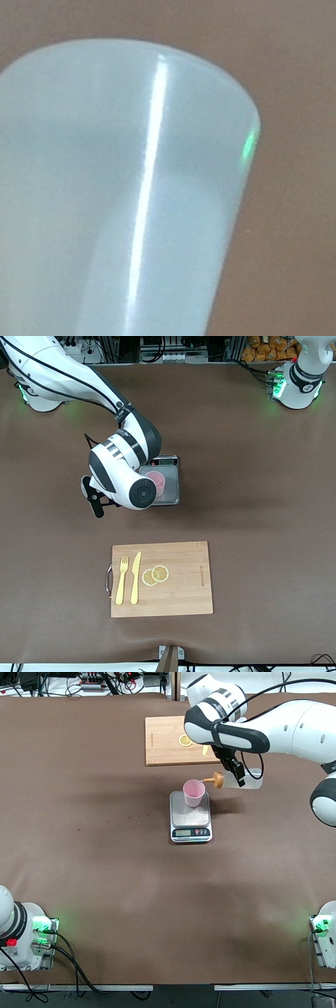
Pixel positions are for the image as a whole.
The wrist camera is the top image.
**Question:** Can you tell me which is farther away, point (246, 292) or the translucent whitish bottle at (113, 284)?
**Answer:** point (246, 292)

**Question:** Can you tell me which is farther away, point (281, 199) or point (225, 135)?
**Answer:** point (281, 199)

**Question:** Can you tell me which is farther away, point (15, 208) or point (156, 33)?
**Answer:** point (156, 33)

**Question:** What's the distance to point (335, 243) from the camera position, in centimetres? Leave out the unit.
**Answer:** 42.7

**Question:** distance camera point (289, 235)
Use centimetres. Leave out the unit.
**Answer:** 40.2

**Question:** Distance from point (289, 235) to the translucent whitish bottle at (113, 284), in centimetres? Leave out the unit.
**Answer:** 29.2

